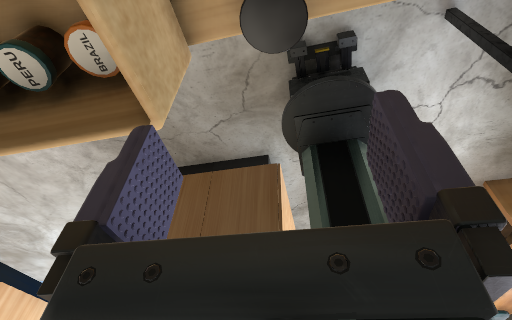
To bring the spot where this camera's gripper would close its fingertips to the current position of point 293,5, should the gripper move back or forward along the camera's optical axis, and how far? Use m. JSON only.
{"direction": "forward", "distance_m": 0.093}

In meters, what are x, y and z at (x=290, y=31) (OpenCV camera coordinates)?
(0.030, -0.111, 0.239)

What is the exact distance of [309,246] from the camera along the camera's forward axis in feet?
0.208

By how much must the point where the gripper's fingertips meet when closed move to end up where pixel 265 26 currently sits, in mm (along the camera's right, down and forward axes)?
(4, -105, 106)

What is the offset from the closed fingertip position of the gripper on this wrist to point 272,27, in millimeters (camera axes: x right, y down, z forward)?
(10, -104, 106)

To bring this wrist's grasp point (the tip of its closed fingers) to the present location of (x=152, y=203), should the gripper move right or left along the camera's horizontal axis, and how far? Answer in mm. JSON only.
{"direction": "left", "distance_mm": 48}

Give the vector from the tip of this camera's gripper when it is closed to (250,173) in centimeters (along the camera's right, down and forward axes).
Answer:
(-3.6, 8.7, 148.7)

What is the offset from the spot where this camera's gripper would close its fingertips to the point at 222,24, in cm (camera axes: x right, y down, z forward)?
(-3.9, -13.6, 16.5)

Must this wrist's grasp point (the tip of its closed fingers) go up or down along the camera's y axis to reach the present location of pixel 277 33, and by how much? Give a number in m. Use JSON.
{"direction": "up", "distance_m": 0.101}

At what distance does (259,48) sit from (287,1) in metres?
0.044

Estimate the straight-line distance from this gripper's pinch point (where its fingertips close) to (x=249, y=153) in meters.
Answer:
1.563

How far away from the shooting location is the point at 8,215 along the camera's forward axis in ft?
7.535

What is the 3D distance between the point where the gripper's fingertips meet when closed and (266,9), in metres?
0.149

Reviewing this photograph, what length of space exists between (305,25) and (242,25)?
0.053 m

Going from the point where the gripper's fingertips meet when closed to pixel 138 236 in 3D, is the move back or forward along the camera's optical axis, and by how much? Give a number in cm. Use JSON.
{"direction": "back", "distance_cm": 2.5}

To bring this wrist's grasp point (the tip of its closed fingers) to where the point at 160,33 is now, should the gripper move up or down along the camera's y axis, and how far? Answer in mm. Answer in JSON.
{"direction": "up", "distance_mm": 104}

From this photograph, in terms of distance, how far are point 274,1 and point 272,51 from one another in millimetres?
41

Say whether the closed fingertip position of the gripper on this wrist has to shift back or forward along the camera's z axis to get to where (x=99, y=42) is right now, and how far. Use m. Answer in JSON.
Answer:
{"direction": "forward", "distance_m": 0.121}

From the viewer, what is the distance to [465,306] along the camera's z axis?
5.0 cm

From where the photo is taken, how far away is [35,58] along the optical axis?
0.871ft
